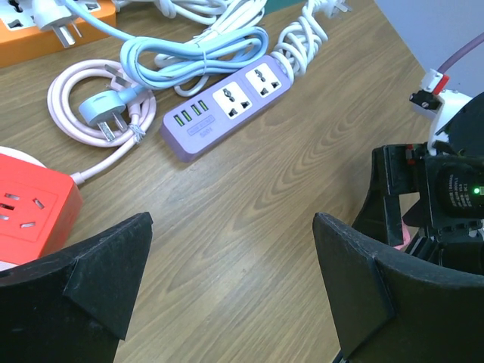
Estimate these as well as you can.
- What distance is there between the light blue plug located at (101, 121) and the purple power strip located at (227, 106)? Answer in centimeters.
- Approx. 12.3 cm
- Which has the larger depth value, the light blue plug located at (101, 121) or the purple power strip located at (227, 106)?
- The purple power strip
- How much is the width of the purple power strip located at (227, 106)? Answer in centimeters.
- Approx. 5.1 cm
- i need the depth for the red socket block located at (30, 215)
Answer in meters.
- Approx. 0.175 m
